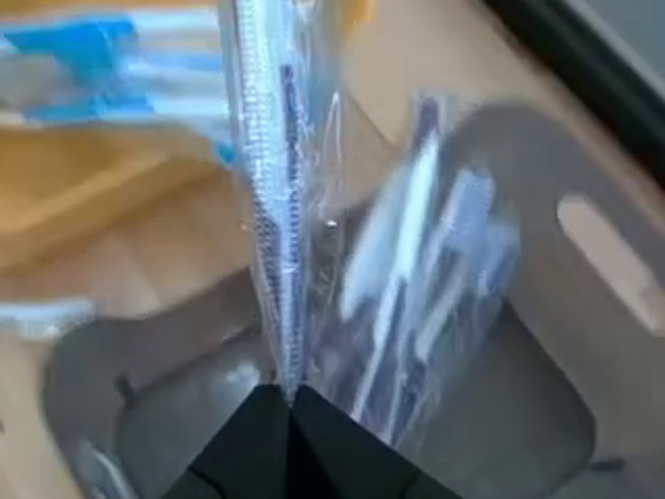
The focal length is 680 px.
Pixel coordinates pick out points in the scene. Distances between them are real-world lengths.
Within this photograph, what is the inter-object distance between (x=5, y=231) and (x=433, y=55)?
0.754ft

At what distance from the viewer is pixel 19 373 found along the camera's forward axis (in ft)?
0.83

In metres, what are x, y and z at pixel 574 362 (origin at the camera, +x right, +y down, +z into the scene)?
(0.101, 0.049, 0.303)

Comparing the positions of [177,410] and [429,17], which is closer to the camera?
[177,410]

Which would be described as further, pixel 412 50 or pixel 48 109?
pixel 412 50

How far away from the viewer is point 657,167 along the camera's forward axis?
0.35 m

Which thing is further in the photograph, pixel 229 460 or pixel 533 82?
pixel 533 82

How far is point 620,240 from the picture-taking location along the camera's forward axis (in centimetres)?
26.5

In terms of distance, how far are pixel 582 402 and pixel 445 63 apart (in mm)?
174

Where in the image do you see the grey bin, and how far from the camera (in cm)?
[636, 400], 30.2 cm

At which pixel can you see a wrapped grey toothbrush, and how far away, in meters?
(273, 129), 0.107 meters

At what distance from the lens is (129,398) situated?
258mm

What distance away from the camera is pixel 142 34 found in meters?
0.25

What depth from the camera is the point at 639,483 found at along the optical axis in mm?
287

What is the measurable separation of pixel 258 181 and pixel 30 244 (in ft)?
0.57

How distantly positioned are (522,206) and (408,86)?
107mm

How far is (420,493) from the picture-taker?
70 millimetres

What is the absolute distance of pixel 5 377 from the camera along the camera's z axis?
0.25 metres

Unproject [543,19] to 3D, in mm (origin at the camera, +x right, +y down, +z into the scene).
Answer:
(100, -111, 356)
